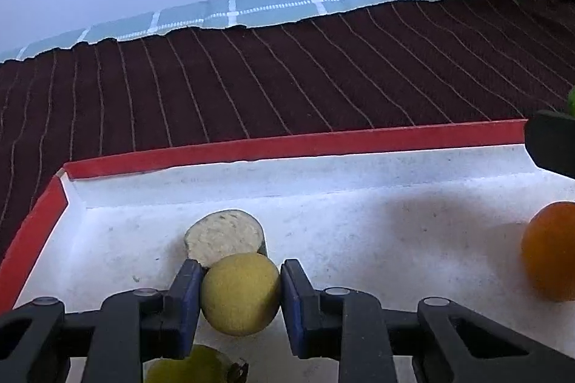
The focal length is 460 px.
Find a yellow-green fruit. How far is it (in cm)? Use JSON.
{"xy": [239, 290], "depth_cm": 12.9}
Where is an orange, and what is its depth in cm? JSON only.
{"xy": [563, 244], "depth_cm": 14.3}
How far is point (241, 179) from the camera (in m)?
0.23
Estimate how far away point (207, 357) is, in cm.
13.8
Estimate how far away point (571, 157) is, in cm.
10.8
